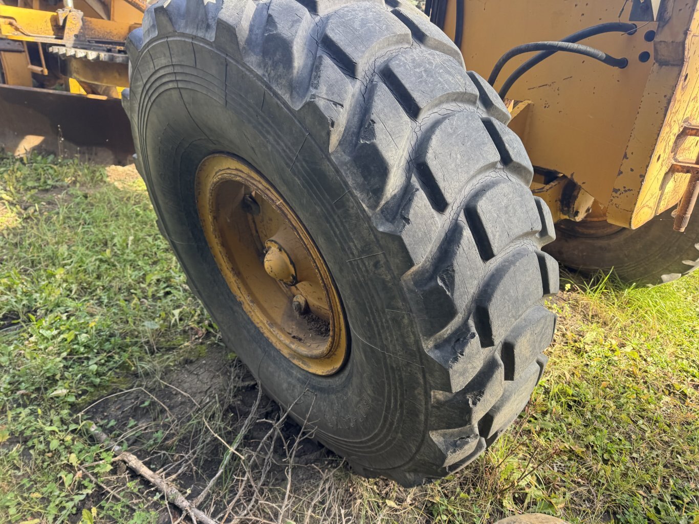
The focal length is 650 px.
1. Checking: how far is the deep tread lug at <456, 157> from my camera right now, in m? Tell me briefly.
It's roughly 1.35 m from the lens.
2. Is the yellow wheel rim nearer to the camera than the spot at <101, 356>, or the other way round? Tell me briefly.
the yellow wheel rim
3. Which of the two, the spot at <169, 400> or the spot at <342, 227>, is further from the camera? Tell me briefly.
I think the spot at <169, 400>.
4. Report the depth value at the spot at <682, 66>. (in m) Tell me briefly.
It's roughly 1.75 m from the lens.
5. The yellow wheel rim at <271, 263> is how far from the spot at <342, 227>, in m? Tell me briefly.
approx 0.52 m
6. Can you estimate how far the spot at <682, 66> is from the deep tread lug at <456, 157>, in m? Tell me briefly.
Somewhere around 0.84 m.
